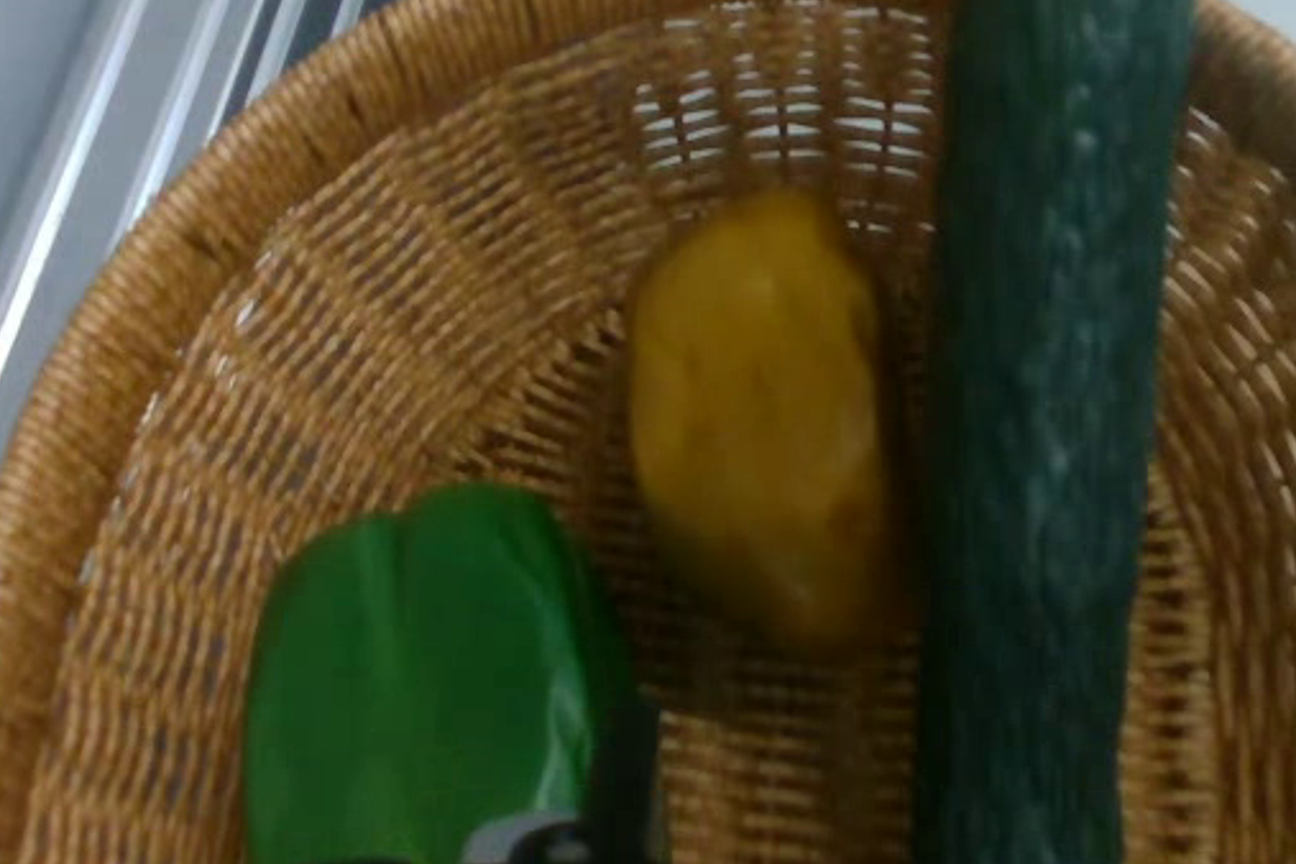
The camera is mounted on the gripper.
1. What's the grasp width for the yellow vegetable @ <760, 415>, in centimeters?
4.8cm
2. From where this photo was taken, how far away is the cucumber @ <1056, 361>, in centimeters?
23.8cm
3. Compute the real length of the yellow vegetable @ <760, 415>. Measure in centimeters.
8.8cm
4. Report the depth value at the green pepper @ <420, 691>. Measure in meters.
0.258m
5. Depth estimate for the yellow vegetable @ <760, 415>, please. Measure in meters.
0.279m
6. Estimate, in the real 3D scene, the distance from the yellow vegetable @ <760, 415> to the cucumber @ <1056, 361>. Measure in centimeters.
6.2cm
